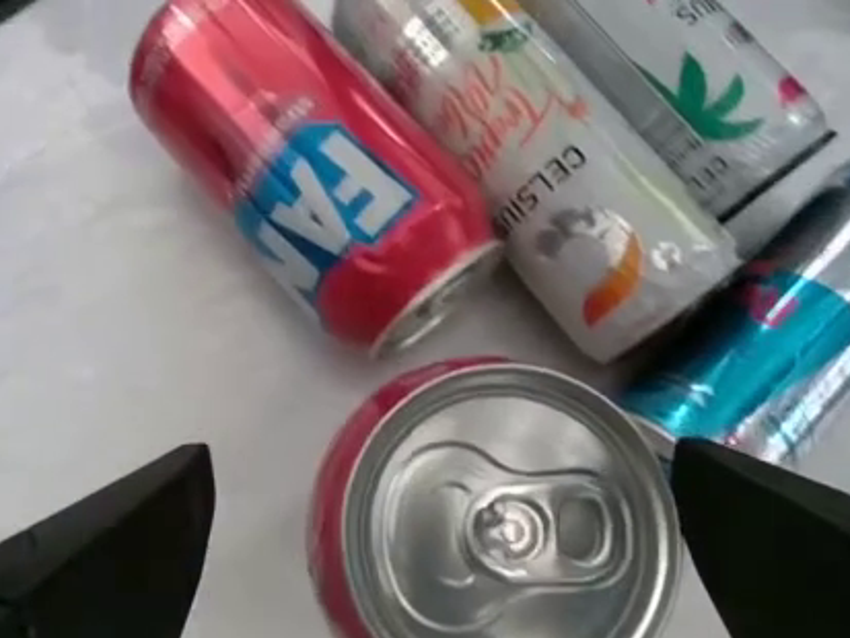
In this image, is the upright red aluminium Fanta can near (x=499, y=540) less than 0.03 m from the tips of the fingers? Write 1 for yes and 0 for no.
1
